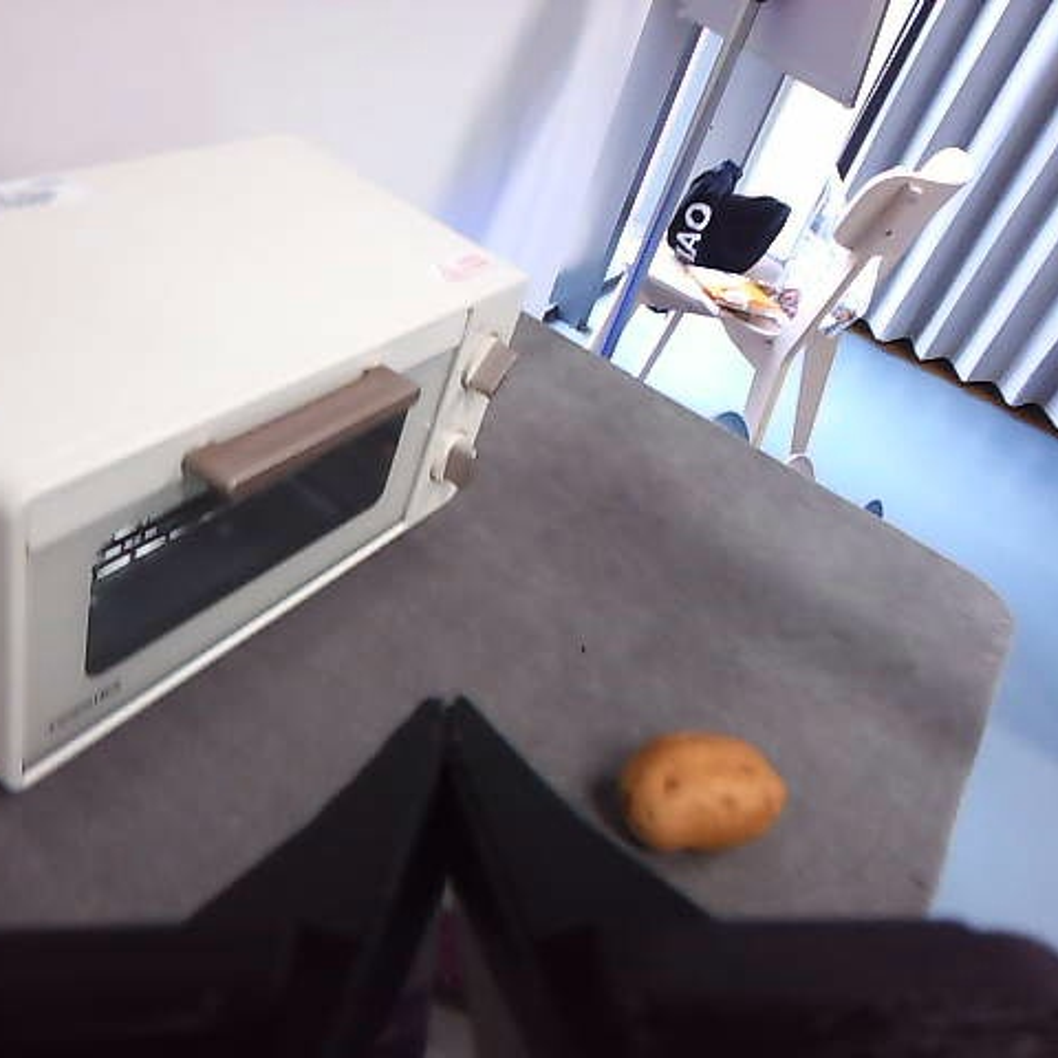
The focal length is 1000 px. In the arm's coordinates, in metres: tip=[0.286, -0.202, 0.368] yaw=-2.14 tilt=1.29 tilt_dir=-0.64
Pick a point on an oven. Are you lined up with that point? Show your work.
Oven: pixel (100, 422)
Spot straight below the gripper: below the image
Gap right in the image ≈ -0.107 m
Gap up in the image ≈ 0.259 m
Image right, in the arm's axes = (cos(yaw), sin(yaw)) = (cos(-2.14), sin(-2.14)) = (-0.539, -0.842)
Image up, in the arm's axes = (-sin(yaw), cos(yaw)) = (0.842, -0.539)
Move = gap right · image right + gap up · image up = -0.107 · (-0.539, -0.842) + 0.259 · (0.842, -0.539) = (0.276, -0.050) m
Goal = tip + move = (0.286, -0.202) + (0.276, -0.050) = (0.562, -0.252) m
Length of the move = √(0.276² + (-0.050)²) = 0.280 m
Lined up (within 0.02 m)? 0.280 ≥ 0.02, so no
